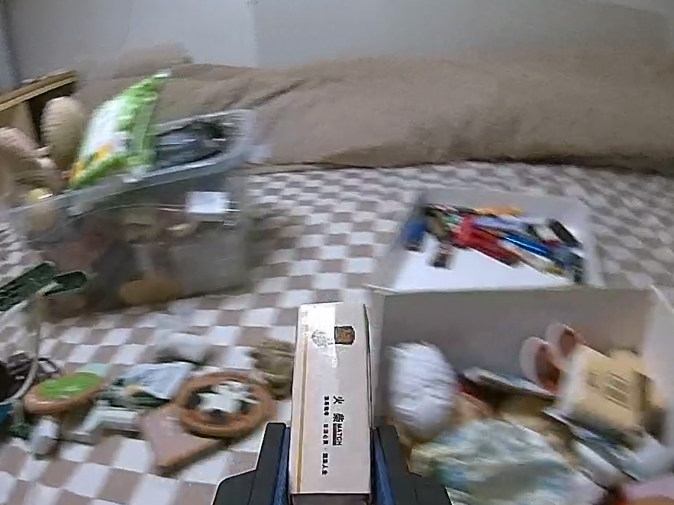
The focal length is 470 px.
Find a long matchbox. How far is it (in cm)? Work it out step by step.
Location: (332, 404)
Endpoints: (292, 407), (369, 407)
Apparent size = 369 - 292 = 77 px
True size ≈ 1.8 cm
Depth = focal length * true size / apparent size = 470 * 1.8 / 77 = 11.0 cm
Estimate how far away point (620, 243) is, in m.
0.626
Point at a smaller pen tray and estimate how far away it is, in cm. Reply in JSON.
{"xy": [490, 267], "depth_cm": 60.8}
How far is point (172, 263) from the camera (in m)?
0.621
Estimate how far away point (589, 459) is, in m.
0.274
